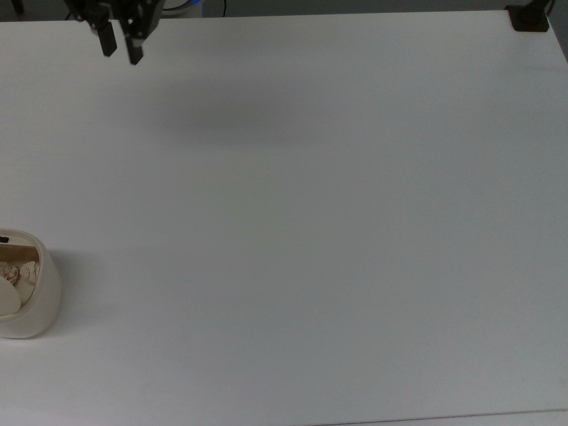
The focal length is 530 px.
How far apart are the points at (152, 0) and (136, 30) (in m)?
0.056
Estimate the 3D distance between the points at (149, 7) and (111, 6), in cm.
4.7
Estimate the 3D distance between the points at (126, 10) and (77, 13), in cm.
6.6
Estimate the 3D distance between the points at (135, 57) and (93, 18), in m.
0.063
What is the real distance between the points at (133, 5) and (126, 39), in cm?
3.8
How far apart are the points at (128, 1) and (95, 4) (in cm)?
4.3
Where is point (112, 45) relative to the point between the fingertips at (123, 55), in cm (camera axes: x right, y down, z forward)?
-1.3, -1.3, 0.2
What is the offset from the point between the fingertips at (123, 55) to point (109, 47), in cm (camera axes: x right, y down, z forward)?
-1.6, -0.9, -0.2
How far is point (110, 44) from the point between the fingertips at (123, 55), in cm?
1.9
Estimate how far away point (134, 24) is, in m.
0.592
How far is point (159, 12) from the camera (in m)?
0.571
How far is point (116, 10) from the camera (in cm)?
56.3
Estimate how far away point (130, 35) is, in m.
0.590
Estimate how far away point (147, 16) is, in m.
0.557
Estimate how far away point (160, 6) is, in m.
0.562
